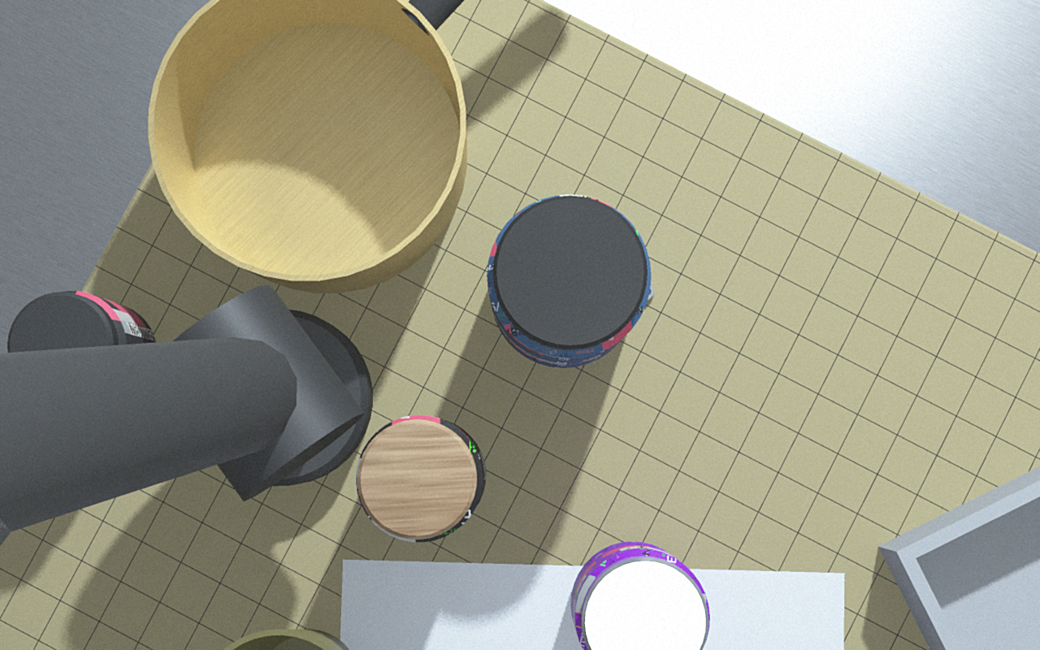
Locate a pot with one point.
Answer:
[312, 136]

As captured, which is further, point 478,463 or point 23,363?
point 478,463

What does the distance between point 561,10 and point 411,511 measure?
12.76 inches

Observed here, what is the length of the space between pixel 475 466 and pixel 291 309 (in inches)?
6.94

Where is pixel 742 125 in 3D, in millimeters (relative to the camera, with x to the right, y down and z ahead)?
(132, -119, 925)

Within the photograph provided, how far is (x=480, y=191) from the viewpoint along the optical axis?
36.31 inches

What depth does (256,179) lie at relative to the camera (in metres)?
0.92

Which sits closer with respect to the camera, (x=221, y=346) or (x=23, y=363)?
(x=23, y=363)

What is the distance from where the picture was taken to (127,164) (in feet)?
5.86

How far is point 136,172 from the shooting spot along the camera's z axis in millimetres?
1784

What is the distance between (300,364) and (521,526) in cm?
19.3

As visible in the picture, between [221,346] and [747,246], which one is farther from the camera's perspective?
[747,246]

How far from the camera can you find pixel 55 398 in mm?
499

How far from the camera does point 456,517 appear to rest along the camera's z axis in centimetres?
79.7

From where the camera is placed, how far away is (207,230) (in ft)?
2.87

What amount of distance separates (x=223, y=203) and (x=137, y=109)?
0.93m

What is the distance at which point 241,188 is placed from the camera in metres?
0.92

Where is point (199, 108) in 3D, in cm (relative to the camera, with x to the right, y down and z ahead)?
(-18.9, -12.7, 91.4)
